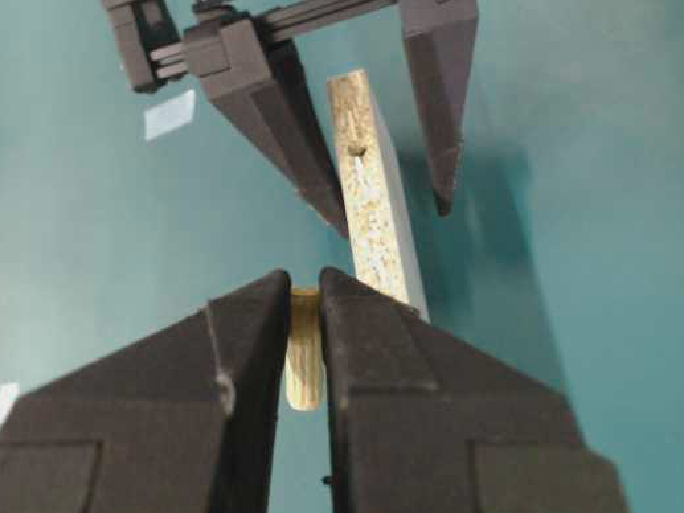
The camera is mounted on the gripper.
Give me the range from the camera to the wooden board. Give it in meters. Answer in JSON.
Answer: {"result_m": 0.292}
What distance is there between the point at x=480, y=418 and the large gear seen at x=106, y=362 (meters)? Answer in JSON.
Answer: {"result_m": null}
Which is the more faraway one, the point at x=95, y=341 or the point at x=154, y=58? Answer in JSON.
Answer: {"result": "point at x=95, y=341"}
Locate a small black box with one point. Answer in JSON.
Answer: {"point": null}
